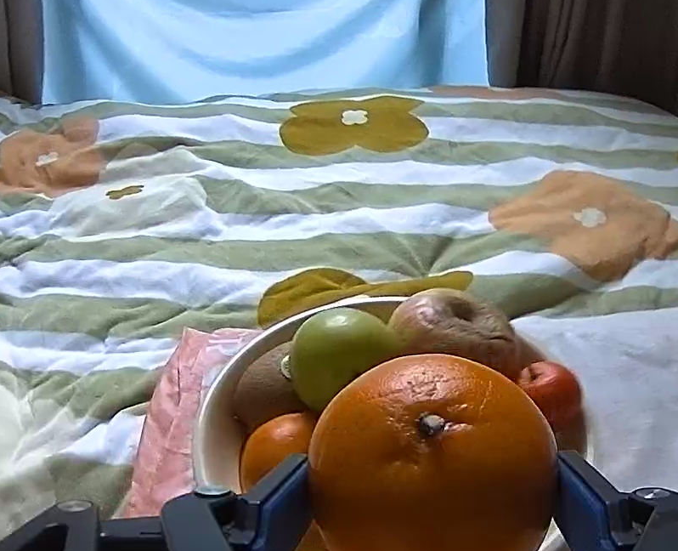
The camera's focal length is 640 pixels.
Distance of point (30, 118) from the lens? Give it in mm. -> 1251 mm.
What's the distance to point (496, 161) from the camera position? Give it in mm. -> 1026 mm.
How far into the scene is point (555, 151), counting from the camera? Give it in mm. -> 1064 mm.
